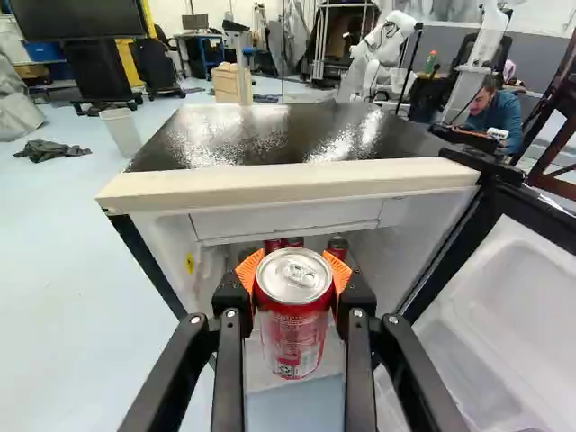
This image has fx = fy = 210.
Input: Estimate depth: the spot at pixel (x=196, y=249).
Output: Maybe 37.2 cm.
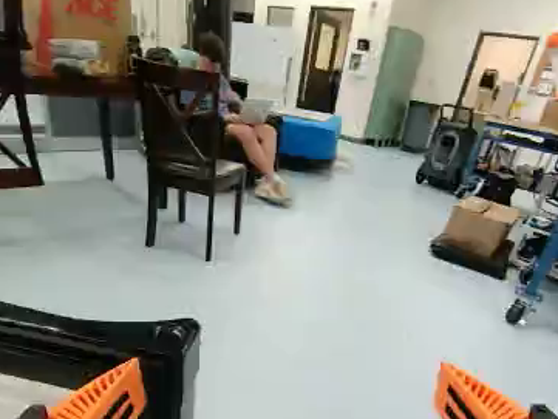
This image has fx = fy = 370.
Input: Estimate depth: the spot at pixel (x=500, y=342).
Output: Maybe 162.1 cm.
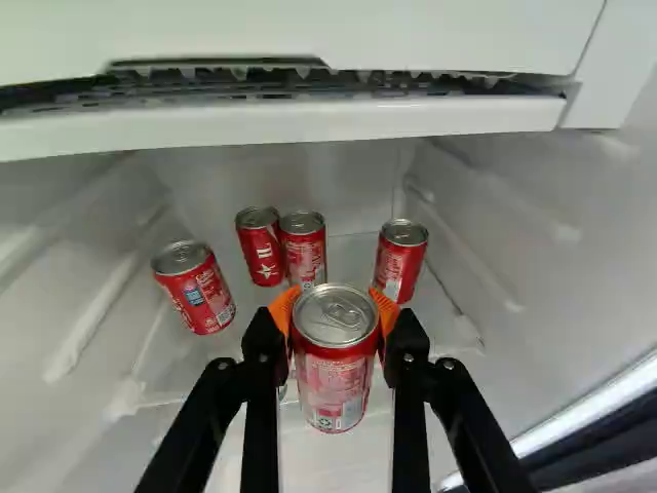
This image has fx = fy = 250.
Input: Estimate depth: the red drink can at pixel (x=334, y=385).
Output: Maybe 15.7 cm.
